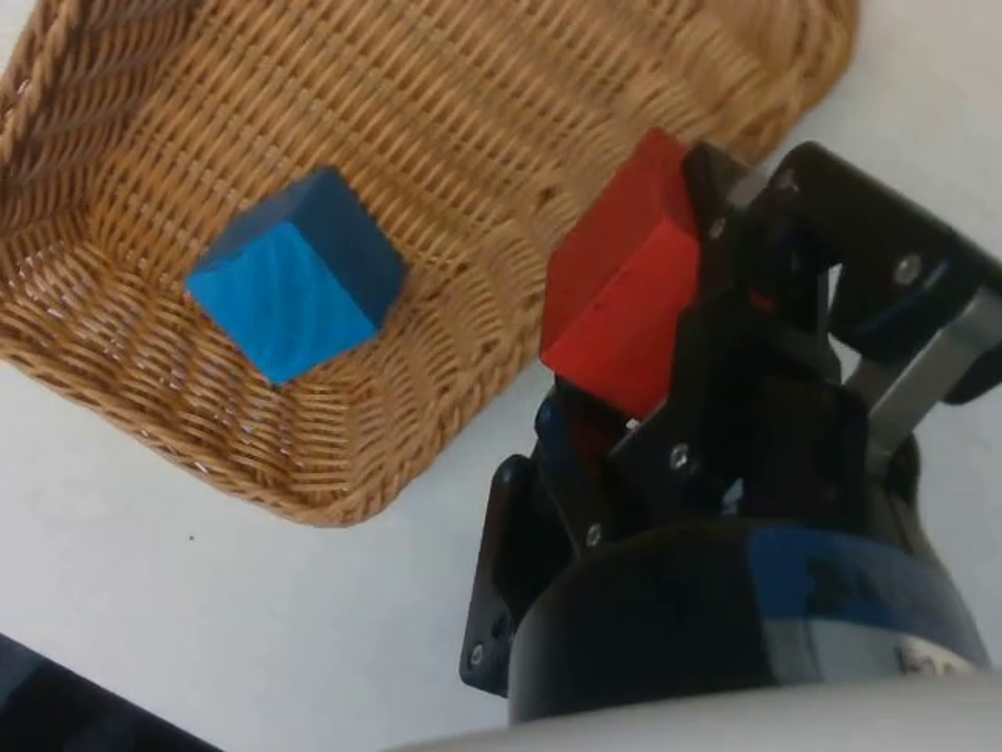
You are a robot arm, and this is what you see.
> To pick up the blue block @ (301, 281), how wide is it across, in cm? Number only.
6.7
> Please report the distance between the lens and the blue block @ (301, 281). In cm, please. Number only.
31.7
